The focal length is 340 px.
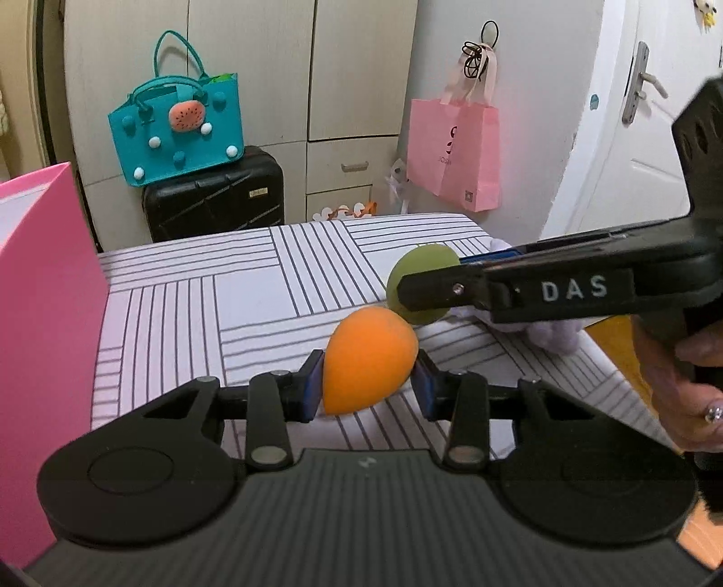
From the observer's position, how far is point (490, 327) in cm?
23.0

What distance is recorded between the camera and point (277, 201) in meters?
0.785

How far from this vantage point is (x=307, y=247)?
0.921 feet

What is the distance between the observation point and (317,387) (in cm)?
12.4

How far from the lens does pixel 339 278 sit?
0.838 ft

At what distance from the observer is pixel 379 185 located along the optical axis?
112.6cm

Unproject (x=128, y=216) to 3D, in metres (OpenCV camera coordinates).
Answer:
(-0.670, -0.178, 0.773)

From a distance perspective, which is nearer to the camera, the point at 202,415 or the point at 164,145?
the point at 202,415

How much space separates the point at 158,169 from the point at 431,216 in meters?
0.607

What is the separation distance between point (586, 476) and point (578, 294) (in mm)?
54

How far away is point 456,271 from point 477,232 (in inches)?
9.00

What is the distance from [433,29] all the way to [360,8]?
23.4 cm

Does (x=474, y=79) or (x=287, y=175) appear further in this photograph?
(x=287, y=175)

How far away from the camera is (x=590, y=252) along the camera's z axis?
7.9cm

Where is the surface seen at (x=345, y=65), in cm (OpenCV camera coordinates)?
(-5.5, -62.4, 83.9)

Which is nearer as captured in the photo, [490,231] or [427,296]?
[427,296]

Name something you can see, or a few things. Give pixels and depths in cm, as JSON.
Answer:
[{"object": "pink paper bag", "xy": [454, 158], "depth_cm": 78.2}, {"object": "green ball", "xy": [423, 258], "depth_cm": 17.3}, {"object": "striped table", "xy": [253, 294], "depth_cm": 23.0}, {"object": "orange egg-shaped soft toy", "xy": [368, 358], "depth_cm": 12.7}]

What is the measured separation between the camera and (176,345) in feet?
0.610
